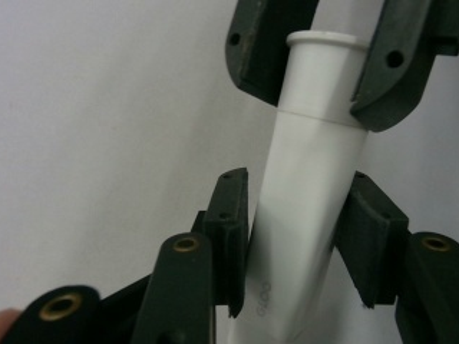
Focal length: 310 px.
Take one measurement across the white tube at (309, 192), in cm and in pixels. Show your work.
Physical size ~ 2.1 cm
Endpoints: (262, 184), (344, 199)
Apparent size = sqrt((344 - 262)**2 + (199 - 184)**2) = 83 px
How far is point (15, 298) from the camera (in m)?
0.130
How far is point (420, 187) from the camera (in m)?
0.134
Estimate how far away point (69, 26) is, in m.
0.230
